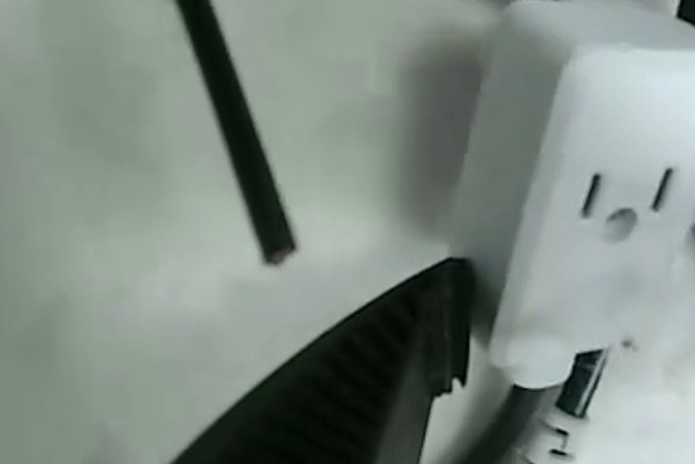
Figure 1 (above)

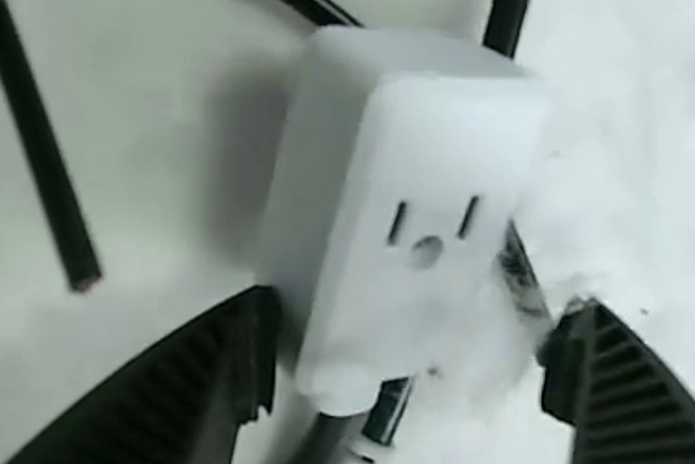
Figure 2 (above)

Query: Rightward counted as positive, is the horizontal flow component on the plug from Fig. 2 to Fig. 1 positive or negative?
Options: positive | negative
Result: positive
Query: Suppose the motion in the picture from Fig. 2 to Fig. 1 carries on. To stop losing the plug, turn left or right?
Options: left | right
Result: right
